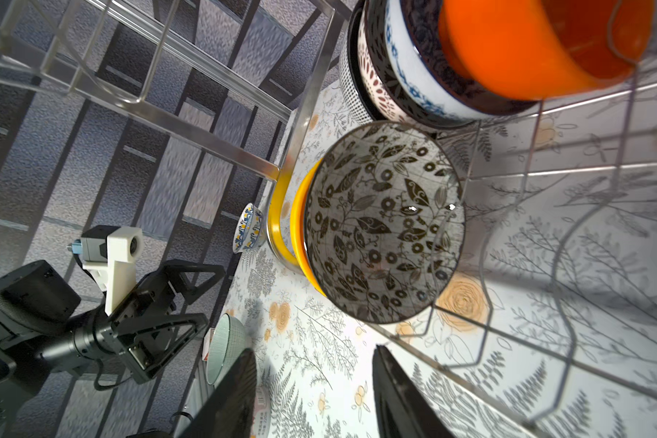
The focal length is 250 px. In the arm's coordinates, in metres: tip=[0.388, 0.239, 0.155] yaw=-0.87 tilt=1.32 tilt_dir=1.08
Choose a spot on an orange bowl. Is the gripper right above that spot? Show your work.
Orange bowl: pixel (519, 49)
Spot straight below the gripper: (490, 389)
Error right in the image ≈ 0.104 m
Error up in the image ≈ 0.102 m
Image right, in the arm's axes = (cos(yaw), sin(yaw)) = (cos(-0.87), sin(-0.87)) = (0.645, -0.764)
Image up, in the arm's axes = (-sin(yaw), cos(yaw)) = (0.764, 0.645)
Move = error right · image right + error up · image up = 0.104 · (0.645, -0.764) + 0.102 · (0.764, 0.645) = (0.145, -0.014) m
Goal = tip + move = (0.388, 0.239) + (0.145, -0.014) = (0.533, 0.225) m
Distance to move = √(0.145² + (-0.014)²) = 0.146 m
Lined up (within 0.02 m)? 0.146 ≥ 0.02, so no
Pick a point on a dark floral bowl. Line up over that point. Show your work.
Dark floral bowl: pixel (382, 223)
Spot straight below the gripper: (490, 389)
Error right in the image ≈ -0.011 m
Error up in the image ≈ 0.103 m
Image right, in the arm's axes = (cos(yaw), sin(yaw)) = (cos(-0.87), sin(-0.87)) = (0.645, -0.764)
Image up, in the arm's axes = (-sin(yaw), cos(yaw)) = (0.764, 0.645)
Move = error right · image right + error up · image up = -0.011 · (0.645, -0.764) + 0.103 · (0.764, 0.645) = (0.072, 0.075) m
Goal = tip + move = (0.388, 0.239) + (0.072, 0.075) = (0.460, 0.314) m
Distance to move = √(0.072² + 0.075²) = 0.104 m
Lined up before moving (within 0.02 m)? 0.104 ≥ 0.02, so no
